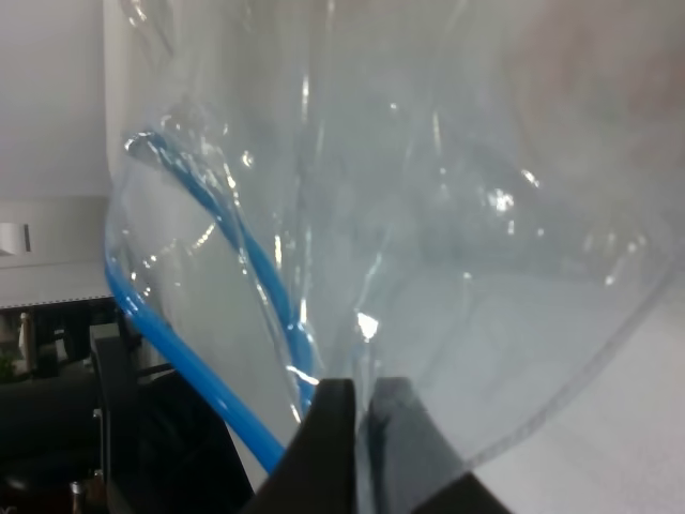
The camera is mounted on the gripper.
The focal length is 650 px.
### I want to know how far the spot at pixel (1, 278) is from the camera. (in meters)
1.558m

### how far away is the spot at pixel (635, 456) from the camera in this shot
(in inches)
3.4in

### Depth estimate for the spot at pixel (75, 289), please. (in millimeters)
1630mm

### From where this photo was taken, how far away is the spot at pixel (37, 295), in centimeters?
161.5cm

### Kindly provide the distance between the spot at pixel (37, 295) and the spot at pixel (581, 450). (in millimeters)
1711mm

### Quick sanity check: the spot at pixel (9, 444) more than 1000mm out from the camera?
no

